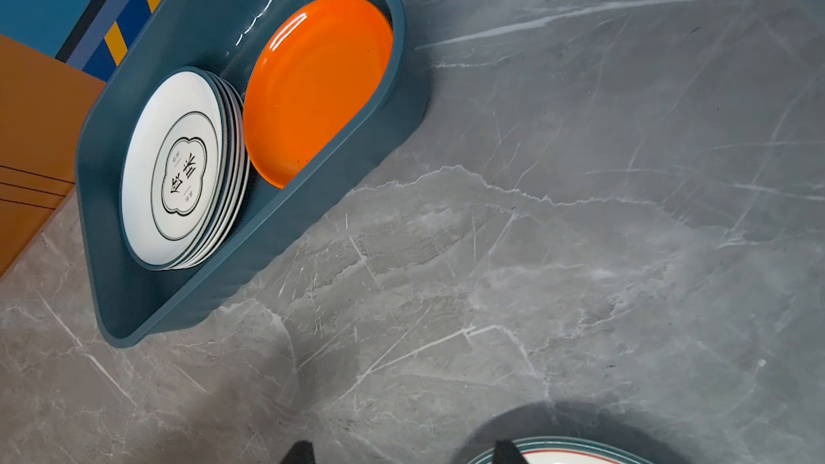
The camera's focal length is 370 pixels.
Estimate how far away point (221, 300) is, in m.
0.33
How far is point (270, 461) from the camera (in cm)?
30.9
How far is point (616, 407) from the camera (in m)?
0.20
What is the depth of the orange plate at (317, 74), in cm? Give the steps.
Real size ≈ 14.7 cm
Edge pixels: (246, 145), (376, 8)
Size in pixels = √((376 − 246)² + (145 − 8)²) = 189 px
Depth = focal length × real size / size in pixels = 370 × 14.7 / 189 = 28.8 cm
